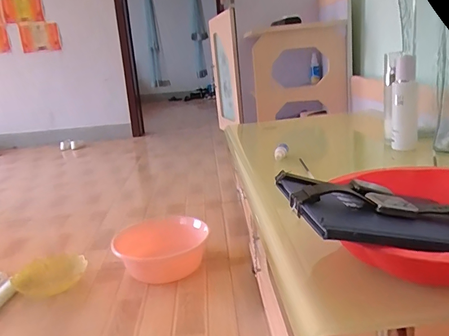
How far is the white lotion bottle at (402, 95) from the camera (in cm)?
68.8
